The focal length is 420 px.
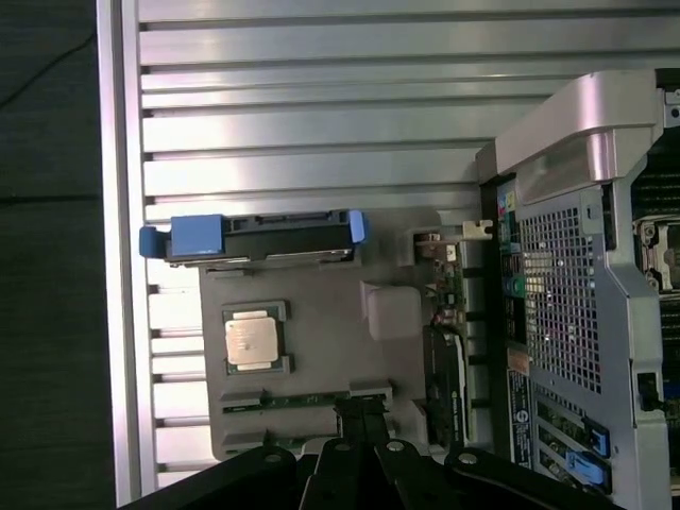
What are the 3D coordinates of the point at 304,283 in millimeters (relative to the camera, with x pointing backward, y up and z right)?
(-368, -20, -30)

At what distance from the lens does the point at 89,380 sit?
1191 millimetres

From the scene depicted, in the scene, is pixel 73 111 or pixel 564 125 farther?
pixel 73 111

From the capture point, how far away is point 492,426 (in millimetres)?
373

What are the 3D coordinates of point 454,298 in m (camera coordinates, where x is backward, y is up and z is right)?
(-0.303, -0.028, 0.083)

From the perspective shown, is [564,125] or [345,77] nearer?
[564,125]

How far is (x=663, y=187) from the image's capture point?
36.7cm

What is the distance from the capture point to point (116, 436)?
370mm

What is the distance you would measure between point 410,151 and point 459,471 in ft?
1.072

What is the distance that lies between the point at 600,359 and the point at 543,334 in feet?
0.206

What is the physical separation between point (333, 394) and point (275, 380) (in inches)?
2.02

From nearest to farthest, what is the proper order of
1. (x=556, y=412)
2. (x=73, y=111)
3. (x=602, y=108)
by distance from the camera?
(x=602, y=108)
(x=556, y=412)
(x=73, y=111)

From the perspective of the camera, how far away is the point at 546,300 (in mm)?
296

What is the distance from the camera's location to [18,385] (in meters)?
1.194

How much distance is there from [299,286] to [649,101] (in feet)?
0.887

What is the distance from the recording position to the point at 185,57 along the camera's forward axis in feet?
1.245

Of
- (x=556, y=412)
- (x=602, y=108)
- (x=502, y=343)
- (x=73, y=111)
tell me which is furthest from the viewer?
(x=73, y=111)

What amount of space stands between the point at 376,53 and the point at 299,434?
35.1 centimetres

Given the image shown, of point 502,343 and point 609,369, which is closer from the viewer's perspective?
point 609,369

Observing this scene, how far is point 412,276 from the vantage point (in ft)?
1.217

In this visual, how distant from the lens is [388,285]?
371mm

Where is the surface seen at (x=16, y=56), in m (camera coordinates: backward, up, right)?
(-1.236, 0.606, -0.963)

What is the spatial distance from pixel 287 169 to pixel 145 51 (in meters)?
0.169
